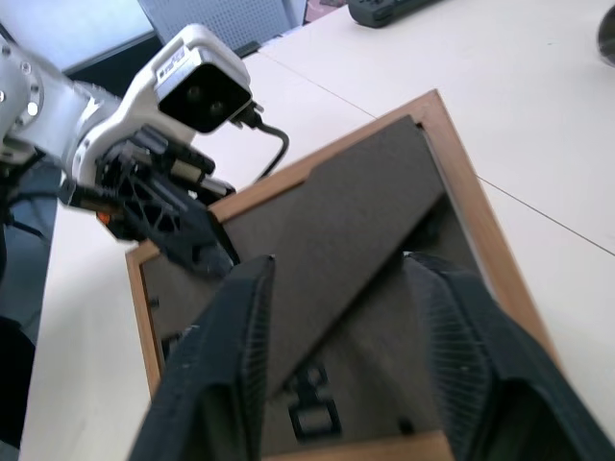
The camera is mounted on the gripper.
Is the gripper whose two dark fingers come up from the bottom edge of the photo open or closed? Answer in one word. Open
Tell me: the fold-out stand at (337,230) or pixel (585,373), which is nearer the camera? fold-out stand at (337,230)
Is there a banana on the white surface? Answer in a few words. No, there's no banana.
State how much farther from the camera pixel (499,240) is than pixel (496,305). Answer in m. 0.058
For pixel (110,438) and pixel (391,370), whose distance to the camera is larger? pixel (110,438)
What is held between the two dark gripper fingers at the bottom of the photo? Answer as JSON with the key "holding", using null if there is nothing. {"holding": null}
